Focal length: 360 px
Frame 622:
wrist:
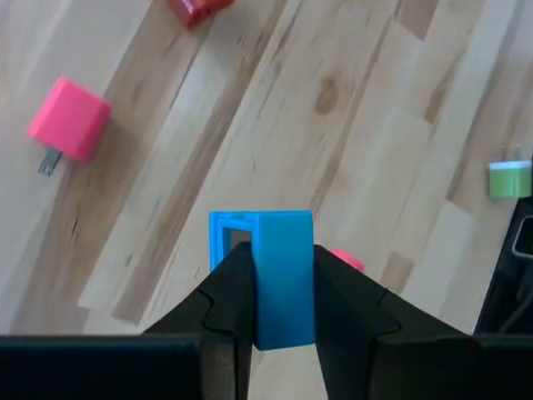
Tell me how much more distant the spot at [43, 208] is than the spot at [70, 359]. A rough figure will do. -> 19 cm
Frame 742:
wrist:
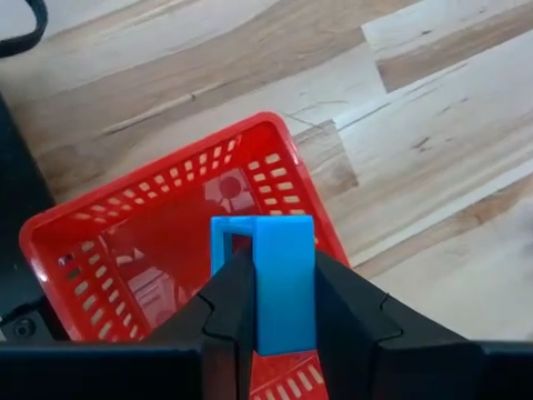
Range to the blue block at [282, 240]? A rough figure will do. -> 9 cm
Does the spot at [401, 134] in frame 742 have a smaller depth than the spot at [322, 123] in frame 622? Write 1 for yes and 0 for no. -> 1
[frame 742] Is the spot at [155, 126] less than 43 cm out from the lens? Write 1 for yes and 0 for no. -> 1
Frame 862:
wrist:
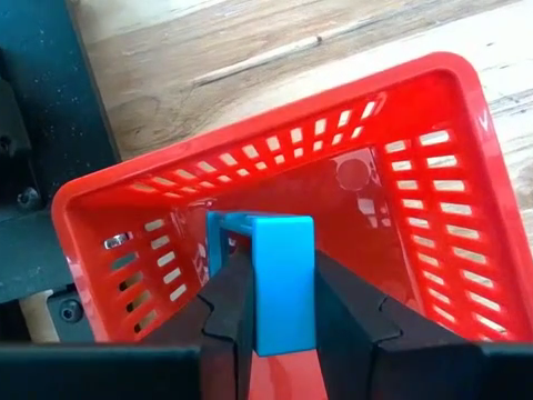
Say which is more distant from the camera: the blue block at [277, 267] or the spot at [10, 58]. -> the spot at [10, 58]
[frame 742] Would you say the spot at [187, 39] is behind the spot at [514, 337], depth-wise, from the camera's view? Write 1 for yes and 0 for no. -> 0
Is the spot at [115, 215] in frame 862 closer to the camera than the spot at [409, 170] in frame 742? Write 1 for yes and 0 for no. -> 1
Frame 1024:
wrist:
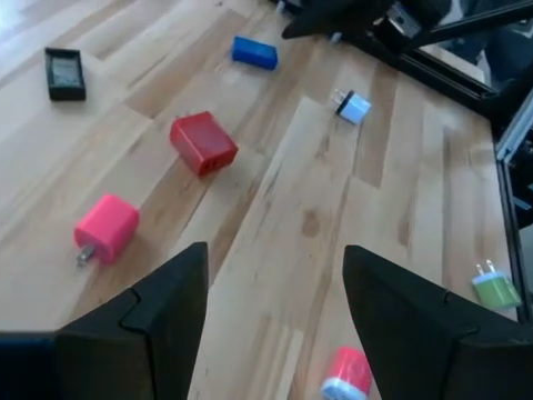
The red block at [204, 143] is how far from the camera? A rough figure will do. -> 35 cm
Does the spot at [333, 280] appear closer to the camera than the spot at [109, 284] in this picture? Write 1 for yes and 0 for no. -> 0
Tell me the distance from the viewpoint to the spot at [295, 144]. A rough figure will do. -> 44 cm
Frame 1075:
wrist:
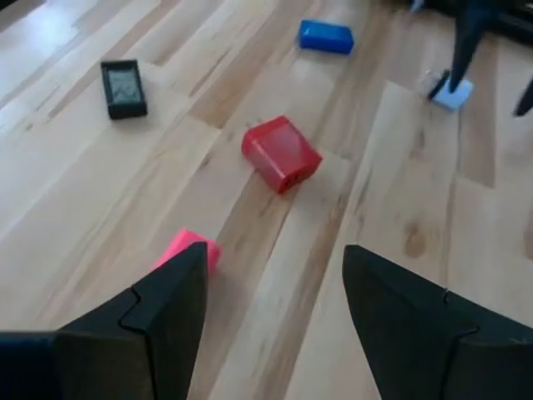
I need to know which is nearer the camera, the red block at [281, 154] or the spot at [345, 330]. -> the spot at [345, 330]
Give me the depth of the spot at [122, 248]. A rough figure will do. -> 26 cm
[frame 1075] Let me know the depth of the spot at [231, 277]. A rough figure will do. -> 27 cm
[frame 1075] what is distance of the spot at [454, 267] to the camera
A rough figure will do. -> 31 cm
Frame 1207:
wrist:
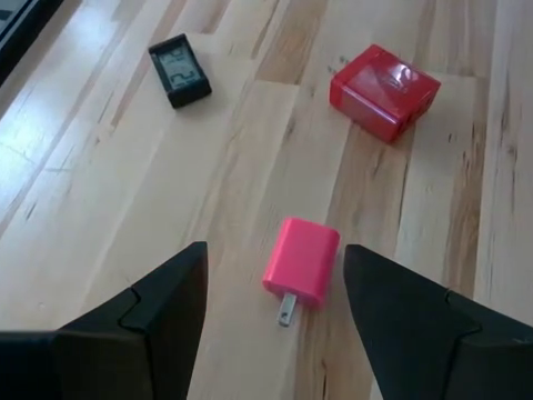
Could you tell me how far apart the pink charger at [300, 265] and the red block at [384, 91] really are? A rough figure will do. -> 13 cm
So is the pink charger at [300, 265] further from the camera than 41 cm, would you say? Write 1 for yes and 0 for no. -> 0
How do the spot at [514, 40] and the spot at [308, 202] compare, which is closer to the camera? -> the spot at [308, 202]
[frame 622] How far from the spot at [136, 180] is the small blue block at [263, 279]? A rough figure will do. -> 19 cm
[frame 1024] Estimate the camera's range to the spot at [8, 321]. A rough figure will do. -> 23 cm
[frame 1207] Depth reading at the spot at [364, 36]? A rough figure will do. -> 30 cm
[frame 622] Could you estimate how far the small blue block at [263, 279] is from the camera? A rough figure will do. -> 9 cm
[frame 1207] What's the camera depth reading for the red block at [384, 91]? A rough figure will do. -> 24 cm
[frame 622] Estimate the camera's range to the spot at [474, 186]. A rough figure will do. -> 38 cm
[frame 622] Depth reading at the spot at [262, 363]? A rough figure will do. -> 29 cm
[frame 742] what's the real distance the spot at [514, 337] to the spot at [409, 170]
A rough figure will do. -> 15 cm
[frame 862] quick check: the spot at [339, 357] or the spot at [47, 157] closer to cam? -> the spot at [339, 357]
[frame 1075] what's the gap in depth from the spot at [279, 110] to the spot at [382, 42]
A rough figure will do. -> 10 cm
